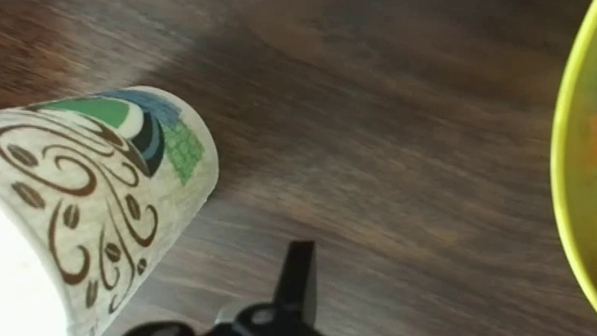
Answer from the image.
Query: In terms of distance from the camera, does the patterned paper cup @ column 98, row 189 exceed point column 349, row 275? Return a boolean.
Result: False
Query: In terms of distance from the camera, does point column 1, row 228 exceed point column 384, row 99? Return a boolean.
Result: False
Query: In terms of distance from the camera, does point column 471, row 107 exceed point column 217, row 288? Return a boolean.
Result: False
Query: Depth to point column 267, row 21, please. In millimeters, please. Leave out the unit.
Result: 213
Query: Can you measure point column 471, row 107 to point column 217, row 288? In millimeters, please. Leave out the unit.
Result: 143
